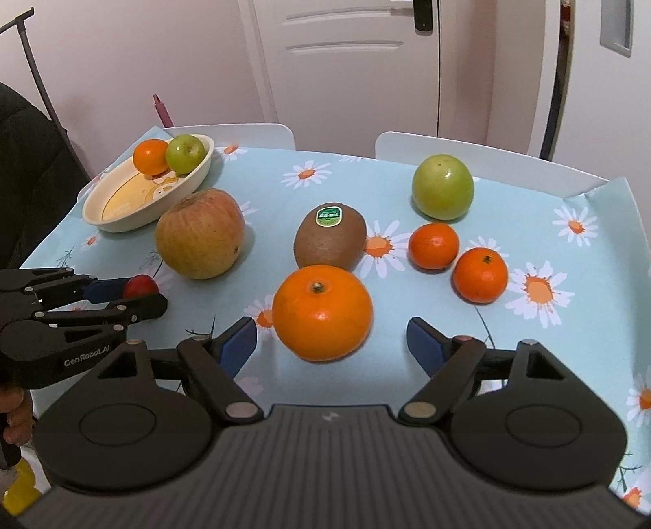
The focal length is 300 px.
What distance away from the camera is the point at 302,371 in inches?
6.77

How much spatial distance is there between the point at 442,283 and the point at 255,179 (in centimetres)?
23.3

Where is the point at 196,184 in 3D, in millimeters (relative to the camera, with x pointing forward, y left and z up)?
(315, 151, 77)

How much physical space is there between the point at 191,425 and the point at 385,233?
0.217 metres

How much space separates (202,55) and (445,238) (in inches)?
46.70

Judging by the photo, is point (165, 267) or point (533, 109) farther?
point (533, 109)

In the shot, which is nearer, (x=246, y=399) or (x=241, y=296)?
(x=246, y=399)

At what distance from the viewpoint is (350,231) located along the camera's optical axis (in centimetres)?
20.7

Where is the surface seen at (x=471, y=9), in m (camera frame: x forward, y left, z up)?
(0.680, -0.472, 0.807)

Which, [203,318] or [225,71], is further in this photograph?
[225,71]

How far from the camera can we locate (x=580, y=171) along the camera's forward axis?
8.65 inches

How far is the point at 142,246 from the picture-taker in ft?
0.906

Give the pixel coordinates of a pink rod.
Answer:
(161,109)

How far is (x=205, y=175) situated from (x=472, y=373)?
0.345 meters

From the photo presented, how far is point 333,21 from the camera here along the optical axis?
2.996ft

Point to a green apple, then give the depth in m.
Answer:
[442,186], 0.222 m

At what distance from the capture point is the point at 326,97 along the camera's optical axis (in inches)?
46.56

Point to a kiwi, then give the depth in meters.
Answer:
[329, 236], 0.203 meters

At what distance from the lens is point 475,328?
0.578ft

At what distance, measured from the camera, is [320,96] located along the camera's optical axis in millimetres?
1186
